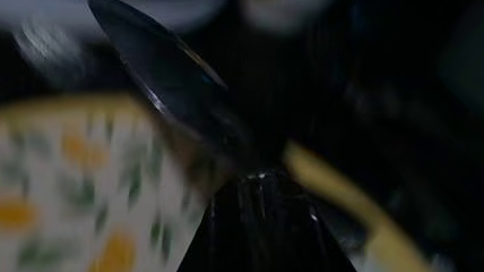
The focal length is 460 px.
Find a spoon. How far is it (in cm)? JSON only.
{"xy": [164, 81], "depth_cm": 12.9}
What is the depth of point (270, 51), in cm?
29.9
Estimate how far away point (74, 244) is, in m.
0.148
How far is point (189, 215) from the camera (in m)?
0.163
